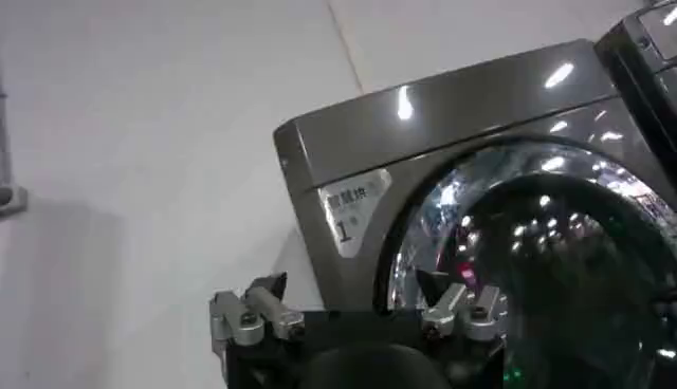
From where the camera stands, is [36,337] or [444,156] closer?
[444,156]

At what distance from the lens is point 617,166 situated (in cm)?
59.4

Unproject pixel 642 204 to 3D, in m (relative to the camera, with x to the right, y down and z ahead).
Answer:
(0.502, 0.009, 0.573)

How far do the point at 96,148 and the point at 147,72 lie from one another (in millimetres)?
403

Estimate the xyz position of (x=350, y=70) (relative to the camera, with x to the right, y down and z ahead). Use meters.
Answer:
(0.051, -0.589, 1.596)

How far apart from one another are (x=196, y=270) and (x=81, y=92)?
95.6cm

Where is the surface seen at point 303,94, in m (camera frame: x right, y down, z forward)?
(-0.162, -0.464, 1.552)

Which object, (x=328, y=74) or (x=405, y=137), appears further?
(x=328, y=74)

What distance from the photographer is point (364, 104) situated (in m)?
0.634

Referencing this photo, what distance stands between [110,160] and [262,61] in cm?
77.3

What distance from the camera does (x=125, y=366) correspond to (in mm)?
1223

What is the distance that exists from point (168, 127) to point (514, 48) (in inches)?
64.61

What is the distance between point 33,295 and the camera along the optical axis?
1277mm

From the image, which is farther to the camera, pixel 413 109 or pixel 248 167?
pixel 248 167

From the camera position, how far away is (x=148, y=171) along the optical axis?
1.425 meters

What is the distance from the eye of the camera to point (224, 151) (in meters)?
1.462

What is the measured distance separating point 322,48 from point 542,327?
1.457 m

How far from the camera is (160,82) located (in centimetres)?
154.2

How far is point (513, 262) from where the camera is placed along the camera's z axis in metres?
0.593

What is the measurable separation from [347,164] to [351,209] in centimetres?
8.0

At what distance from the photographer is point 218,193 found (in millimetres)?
1412
